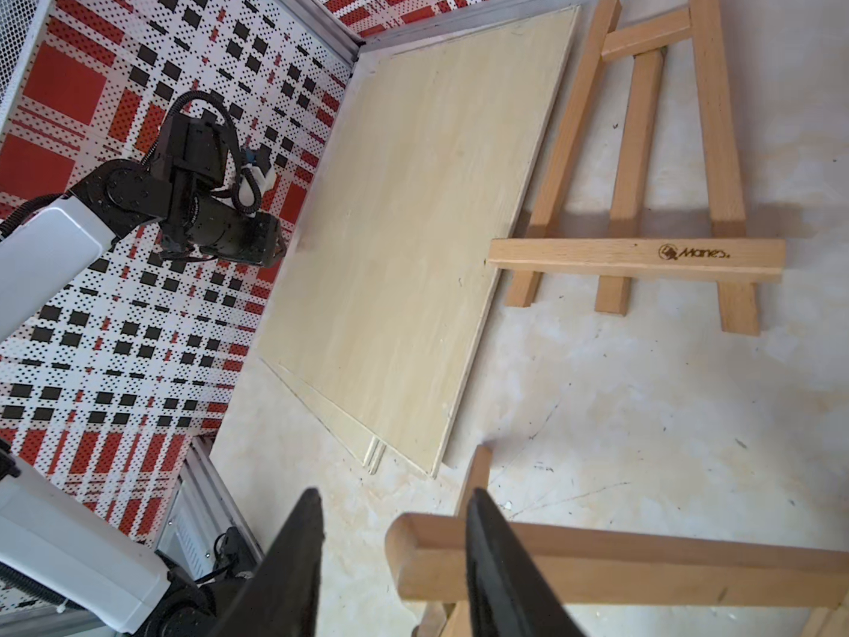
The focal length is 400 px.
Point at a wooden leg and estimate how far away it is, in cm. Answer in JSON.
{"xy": [723, 170], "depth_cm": 28.0}
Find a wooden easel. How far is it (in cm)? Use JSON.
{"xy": [735, 263], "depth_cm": 24.4}
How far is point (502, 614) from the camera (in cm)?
6.8
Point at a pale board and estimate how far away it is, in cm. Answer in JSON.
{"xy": [383, 290], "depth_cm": 50.4}
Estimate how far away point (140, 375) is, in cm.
67.0
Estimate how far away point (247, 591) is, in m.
0.066
